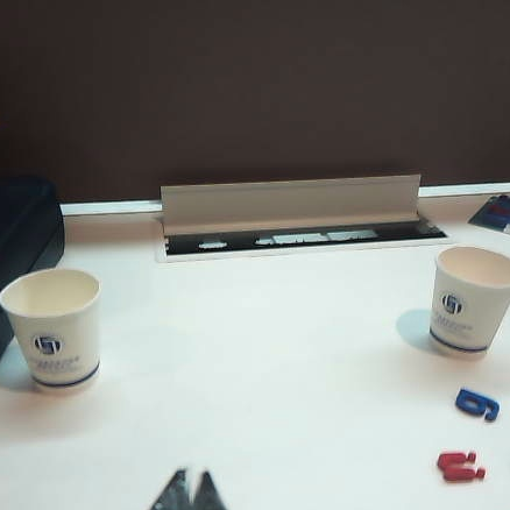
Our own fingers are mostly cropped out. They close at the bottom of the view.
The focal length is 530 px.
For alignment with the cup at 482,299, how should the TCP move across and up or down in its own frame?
Right by 20.4 cm, down by 14.6 cm.

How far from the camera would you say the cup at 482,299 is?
Around 43.7 cm.

